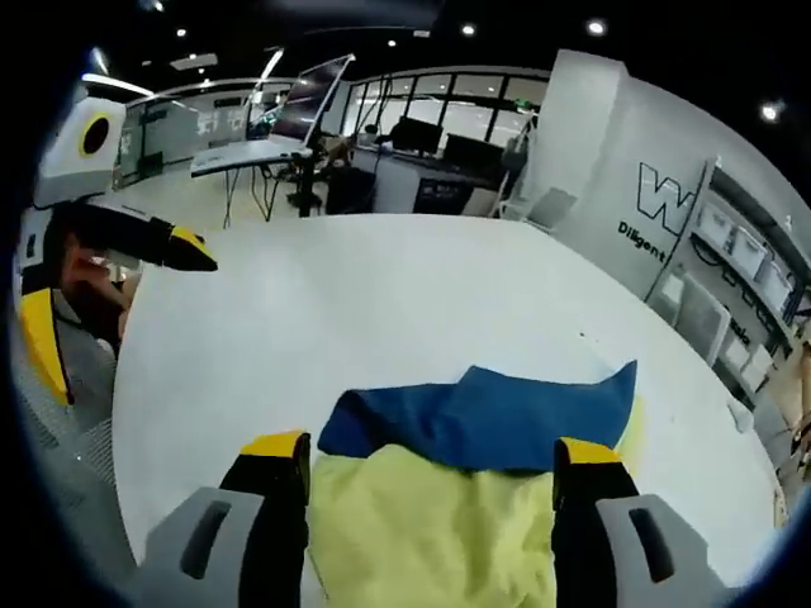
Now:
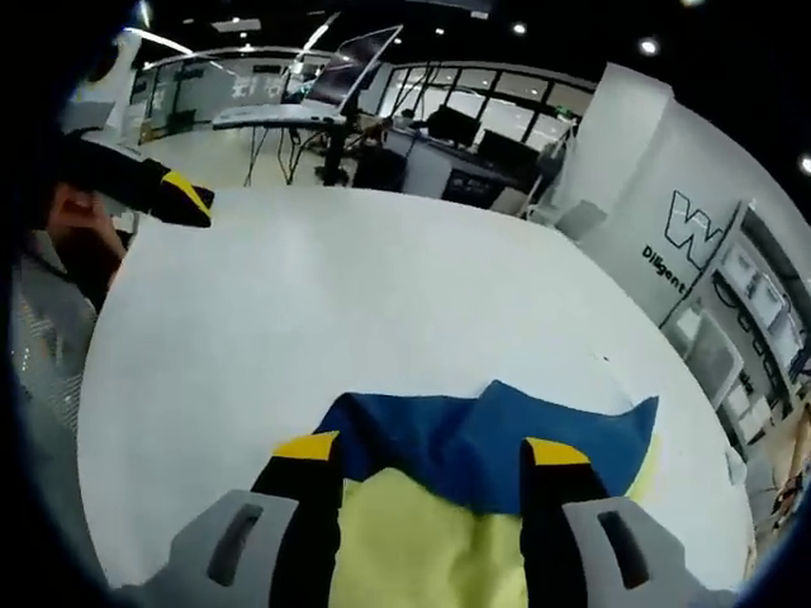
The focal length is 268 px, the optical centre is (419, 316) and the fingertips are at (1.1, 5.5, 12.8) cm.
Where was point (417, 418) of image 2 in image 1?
[409, 403]
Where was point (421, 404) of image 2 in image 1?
[411, 392]
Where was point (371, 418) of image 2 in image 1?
[371, 408]
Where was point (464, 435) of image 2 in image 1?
[449, 412]
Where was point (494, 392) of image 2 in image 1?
[472, 376]
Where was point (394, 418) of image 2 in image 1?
[390, 406]
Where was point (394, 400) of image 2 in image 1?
[389, 391]
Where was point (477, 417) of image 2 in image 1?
[458, 397]
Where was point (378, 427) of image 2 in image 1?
[377, 414]
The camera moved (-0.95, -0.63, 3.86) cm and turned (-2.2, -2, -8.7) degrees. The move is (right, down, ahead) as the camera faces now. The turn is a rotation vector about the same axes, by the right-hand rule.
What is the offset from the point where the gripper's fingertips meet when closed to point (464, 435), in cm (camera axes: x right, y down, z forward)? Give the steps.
Same point in image 1: (449, 412)
Lens distortion: too large to triangulate
Estimated depth ≈ 15.0 cm
Right of the camera ≈ 2.7 cm
Down from the camera ≈ 7.2 cm
Offset = (right, down, depth) − fingertips = (2.7, 7.2, 15.0) − (1.1, 5.5, 12.8) = (1.6, 1.7, 2.2) cm
Is that point where the fingertips would close? no
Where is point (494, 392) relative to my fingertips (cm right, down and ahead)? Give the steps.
Same point in image 1: (472, 376)
Lens distortion: too large to triangulate
Estimated depth ≈ 19.8 cm
Right of the camera ≈ 5.9 cm
Down from the camera ≈ 5.9 cm
Offset = (right, down, depth) − fingertips = (5.9, 5.9, 19.8) − (1.1, 5.5, 12.8) = (4.8, 0.4, 7.0) cm
Is that point where the fingertips would close? no
